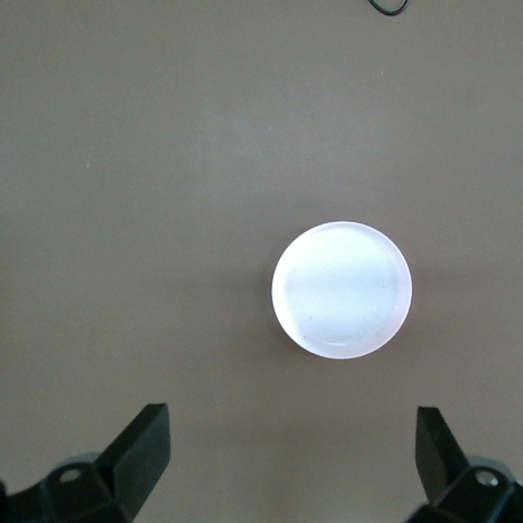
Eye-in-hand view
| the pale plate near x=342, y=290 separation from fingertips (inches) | 16 |
